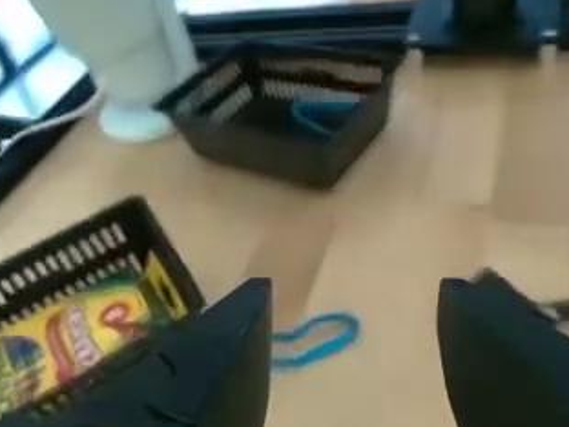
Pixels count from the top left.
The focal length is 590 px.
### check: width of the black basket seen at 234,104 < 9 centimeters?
no

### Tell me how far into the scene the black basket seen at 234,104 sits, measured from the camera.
Its depth is about 49.6 centimeters.

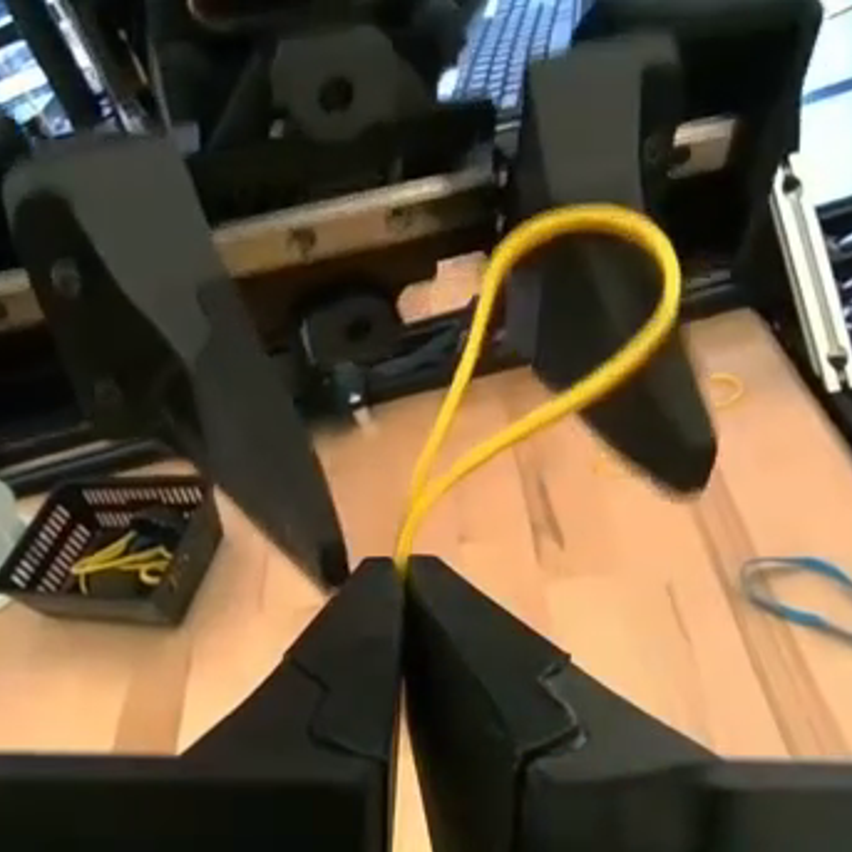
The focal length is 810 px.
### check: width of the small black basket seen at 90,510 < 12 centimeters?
no

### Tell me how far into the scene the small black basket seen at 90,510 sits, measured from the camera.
Its depth is about 66.1 centimeters.

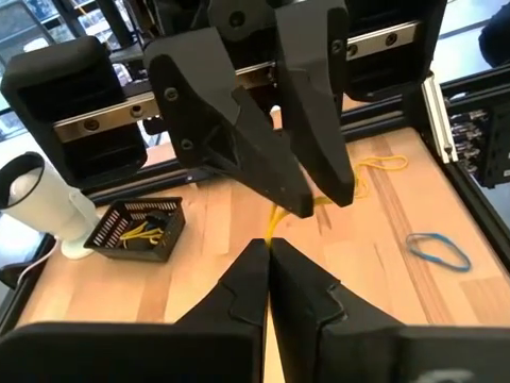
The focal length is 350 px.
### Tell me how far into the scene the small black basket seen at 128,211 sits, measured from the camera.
Its depth is about 65.2 centimeters.

